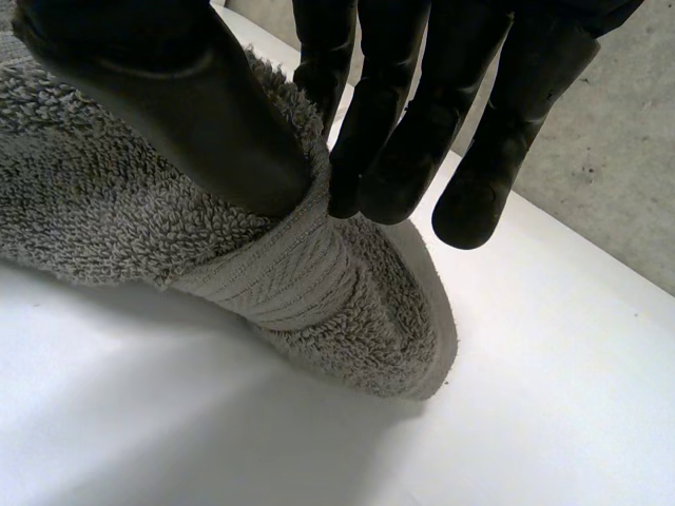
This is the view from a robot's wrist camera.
The camera is separated from pixel (658, 174) by five hundred fourteen millimetres.
From the camera's viewpoint, the closer of pixel (631, 104) and pixel (236, 27) is pixel (631, 104).
The depth at pixel (546, 206) is five hundred ninety-seven millimetres.
Pixel (585, 275) lies at a distance from pixel (625, 36) of about three hundred thirteen millimetres.
Pixel (652, 236) sits five hundred thirty millimetres from the camera.
Given pixel (625, 36) and pixel (585, 275), the farther one from the lens is pixel (625, 36).
Measured point to point, pixel (652, 236) and pixel (658, 174) are seventy-nine millimetres apart.
